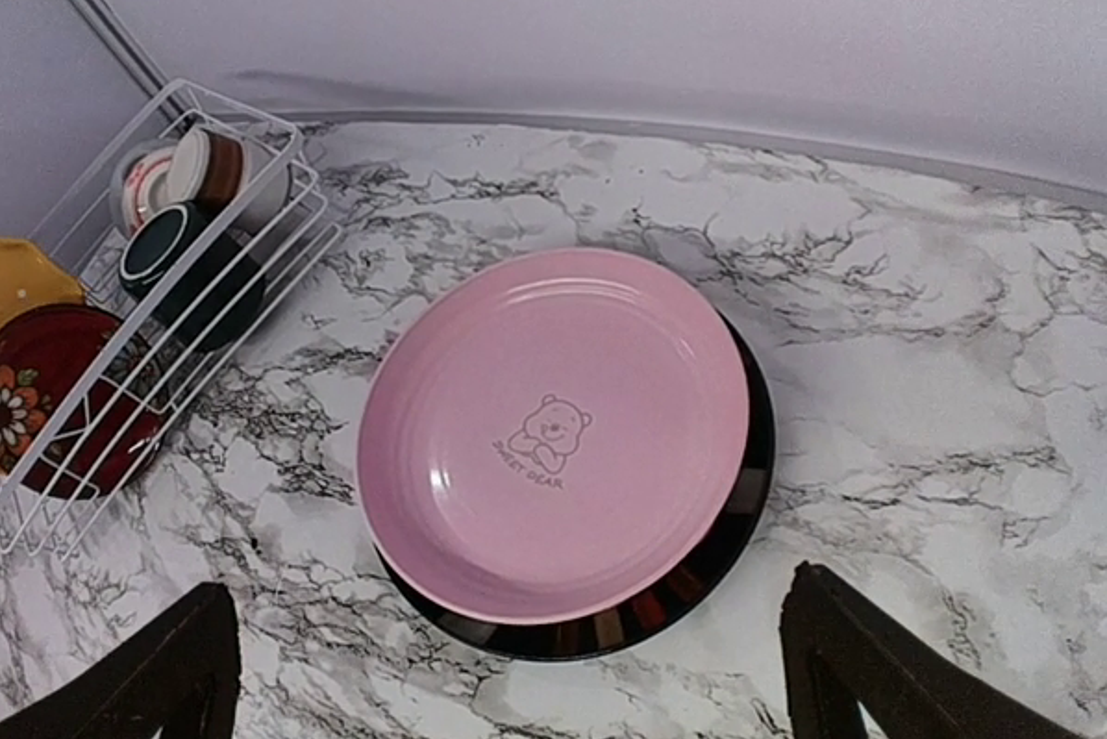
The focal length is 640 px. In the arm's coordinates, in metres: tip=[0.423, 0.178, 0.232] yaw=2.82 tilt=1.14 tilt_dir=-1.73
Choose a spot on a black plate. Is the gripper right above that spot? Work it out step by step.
Black plate: pixel (648, 612)
Spot straight below the gripper: (660, 675)
Offset right in the picture ≈ 0.000 m
Offset up in the picture ≈ 0.029 m
Picture right, in the arm's axes = (cos(yaw), sin(yaw)) = (cos(2.82), sin(2.82)) = (-0.949, 0.316)
Picture up, in the arm's axes = (-sin(yaw), cos(yaw)) = (-0.316, -0.949)
Move = offset right * picture right + offset up * picture up = 0.000 * (-0.949, 0.316) + 0.029 * (-0.316, -0.949) = (-0.009, -0.028) m
New position = tip + move = (0.423, 0.178) + (-0.009, -0.028) = (0.414, 0.150) m
Distance to move = sqrt((-0.009)^2 + (-0.028)^2) = 0.029 m
Lined up (within 0.02 m)? 0.029 >= 0.02, so no
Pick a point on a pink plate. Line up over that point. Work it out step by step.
Pink plate: pixel (558, 415)
Spot straight below the gripper: (660, 675)
Offset right in the picture ≈ -0.035 m
Offset up in the picture ≈ 0.132 m
Picture right, in the arm's axes = (cos(yaw), sin(yaw)) = (cos(2.82), sin(2.82)) = (-0.949, 0.316)
Picture up, in the arm's axes = (-sin(yaw), cos(yaw)) = (-0.316, -0.949)
Move = offset right * picture right + offset up * picture up = -0.035 * (-0.949, 0.316) + 0.132 * (-0.316, -0.949) = (-0.008, -0.136) m
New position = tip + move = (0.423, 0.178) + (-0.008, -0.136) = (0.415, 0.042) m
Distance to move = sqrt((-0.008)^2 + (-0.136)^2) = 0.136 m
Lined up already (within 0.02 m)? 0.136 >= 0.02, so no
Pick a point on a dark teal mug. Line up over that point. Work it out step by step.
Dark teal mug: pixel (167, 236)
Spot straight below the gripper: (660, 675)
Offset right in the picture ≈ -0.289 m
Offset up in the picture ≈ 0.270 m
Picture right, in the arm's axes = (cos(yaw), sin(yaw)) = (cos(2.82), sin(2.82)) = (-0.949, 0.316)
Picture up, in the arm's axes = (-sin(yaw), cos(yaw)) = (-0.316, -0.949)
Move = offset right * picture right + offset up * picture up = -0.289 * (-0.949, 0.316) + 0.270 * (-0.316, -0.949) = (0.189, -0.348) m
New position = tip + move = (0.423, 0.178) + (0.189, -0.348) = (0.612, -0.170) m
Distance to move = sqrt(0.189^2 + (-0.348)^2) = 0.396 m
Lined up already (within 0.02 m)? 0.396 >= 0.02, so no
